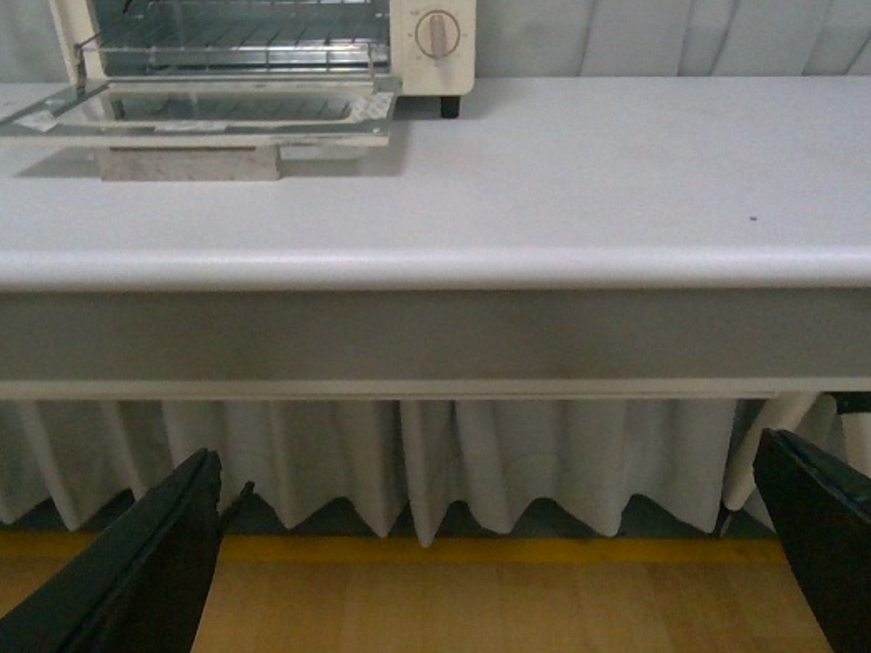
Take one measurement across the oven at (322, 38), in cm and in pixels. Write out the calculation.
True size ≈ 35.2 cm
Opposite edges: (59, 38), (473, 38)
Apparent size = 473 − 59 = 414 px
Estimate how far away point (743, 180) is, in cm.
49.6
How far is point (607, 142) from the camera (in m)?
0.561
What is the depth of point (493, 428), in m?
0.909
